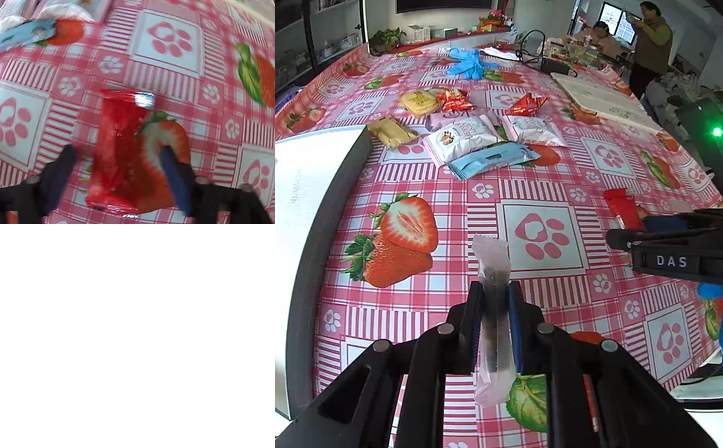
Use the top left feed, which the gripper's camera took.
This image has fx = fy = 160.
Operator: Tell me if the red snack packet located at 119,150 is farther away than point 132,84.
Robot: No.
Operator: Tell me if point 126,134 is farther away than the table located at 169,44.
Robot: No.
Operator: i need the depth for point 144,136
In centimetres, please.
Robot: It's 12.9cm away.
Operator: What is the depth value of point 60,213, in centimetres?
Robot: The camera is 10.8cm from point 60,213.
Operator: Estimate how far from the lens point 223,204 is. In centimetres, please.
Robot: I'd estimate 6.7cm.
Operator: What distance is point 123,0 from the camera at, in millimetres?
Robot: 167mm from the camera.
